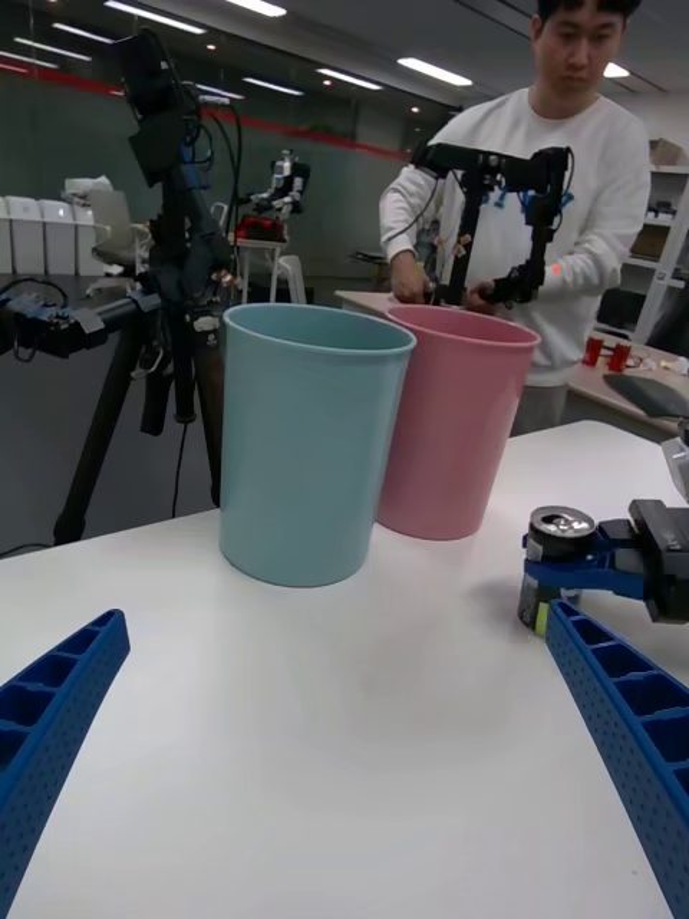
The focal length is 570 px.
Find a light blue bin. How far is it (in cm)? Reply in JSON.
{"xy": [309, 420], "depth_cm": 39.9}
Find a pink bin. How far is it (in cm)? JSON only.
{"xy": [460, 397], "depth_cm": 50.5}
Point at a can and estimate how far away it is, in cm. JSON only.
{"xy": [551, 534], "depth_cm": 41.6}
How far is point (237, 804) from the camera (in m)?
0.299
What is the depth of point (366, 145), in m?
5.071
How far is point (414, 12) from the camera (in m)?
3.977
